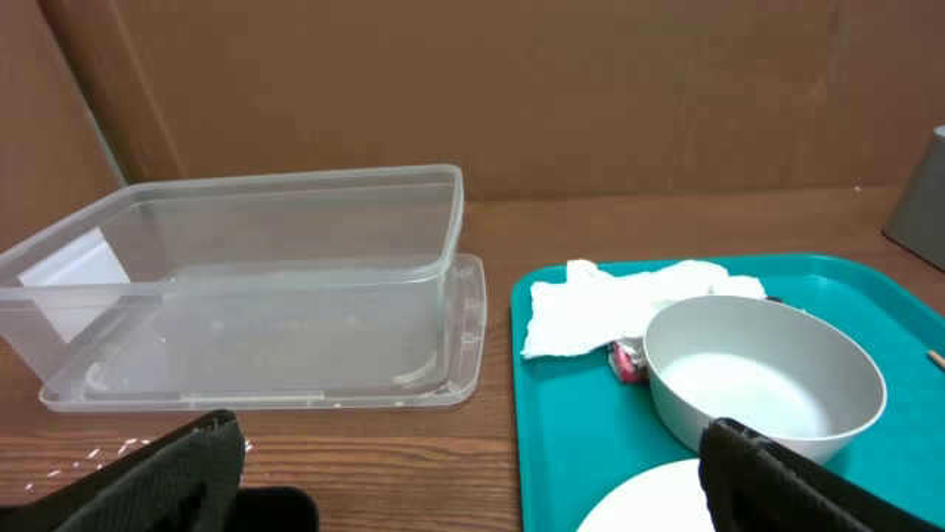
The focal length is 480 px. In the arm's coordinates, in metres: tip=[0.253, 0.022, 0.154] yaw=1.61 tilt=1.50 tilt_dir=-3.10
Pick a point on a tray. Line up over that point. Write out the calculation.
Tray: at (595, 438)
Going straight down, the gripper lands: below the picture
Offset right in the picture ≈ 0.064 m
Offset up in the picture ≈ 0.133 m
Picture right, in the arm's axes = (cos(yaw), sin(yaw)) = (cos(1.61), sin(1.61)) = (-0.039, 0.999)
Picture up, in the arm's axes = (-sin(yaw), cos(yaw)) = (-0.999, -0.039)
Move = offset right × picture right + offset up × picture up = 0.064 × (-0.039, 0.999) + 0.133 × (-0.999, -0.039) = (-0.135, 0.059) m
Goal = tip + move = (0.253, 0.022) + (-0.135, 0.059) = (0.118, 0.081) m
Length of the move = √((-0.135)² + 0.059²) = 0.147 m
Already lined up (within 0.02 m)? 0.147 ≥ 0.02, so no
